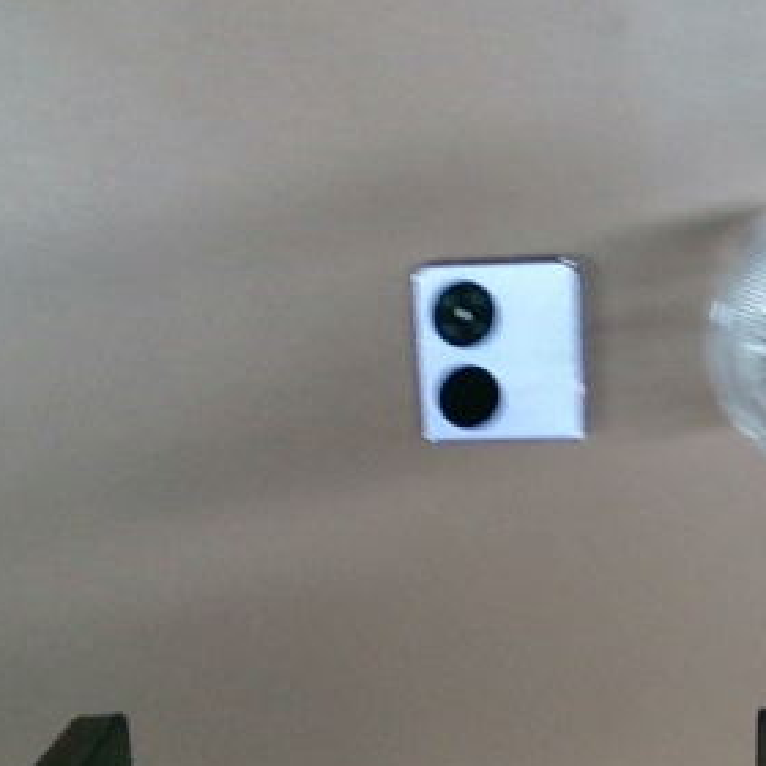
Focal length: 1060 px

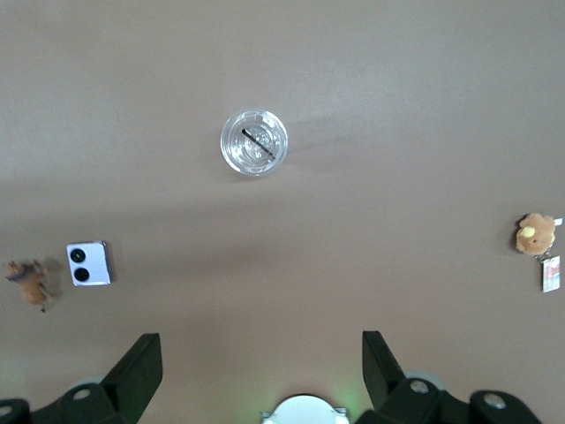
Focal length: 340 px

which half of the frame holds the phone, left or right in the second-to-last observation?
right
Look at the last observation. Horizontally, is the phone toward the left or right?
left
